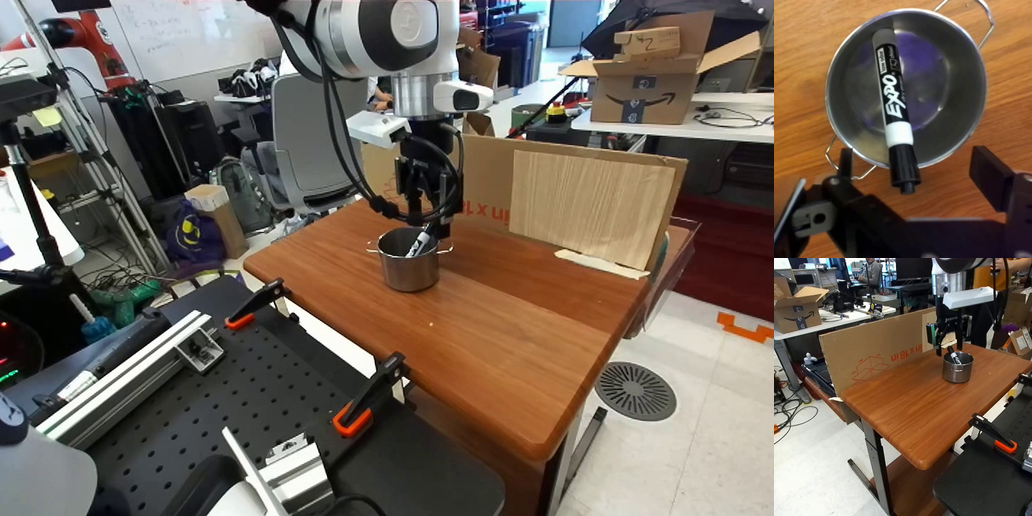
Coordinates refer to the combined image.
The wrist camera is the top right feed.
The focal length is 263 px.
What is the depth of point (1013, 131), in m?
0.232
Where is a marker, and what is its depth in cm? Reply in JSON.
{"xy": [894, 96], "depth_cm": 17.5}
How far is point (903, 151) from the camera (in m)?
0.167
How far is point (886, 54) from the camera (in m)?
0.179
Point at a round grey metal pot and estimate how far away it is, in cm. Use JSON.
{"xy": [963, 86], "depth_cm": 19.4}
